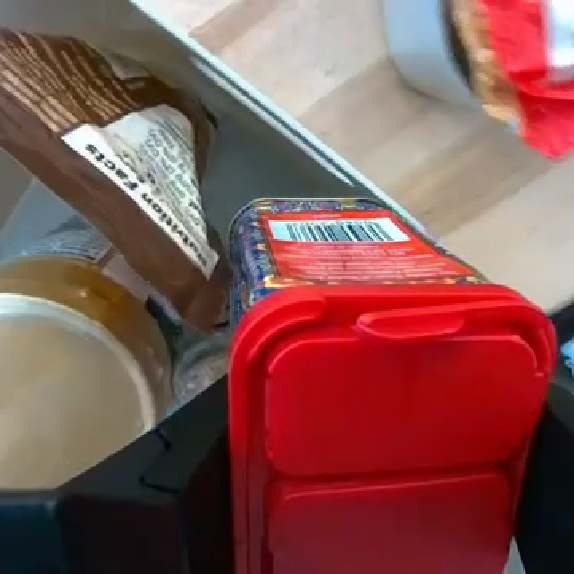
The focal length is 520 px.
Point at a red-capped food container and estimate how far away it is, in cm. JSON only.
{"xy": [396, 353], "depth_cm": 6.7}
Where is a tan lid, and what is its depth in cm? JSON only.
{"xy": [19, 399], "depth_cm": 11.5}
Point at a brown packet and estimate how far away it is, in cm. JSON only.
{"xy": [104, 129], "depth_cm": 11.1}
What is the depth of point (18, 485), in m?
0.122
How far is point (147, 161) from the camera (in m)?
0.119
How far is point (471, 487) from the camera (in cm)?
7.6
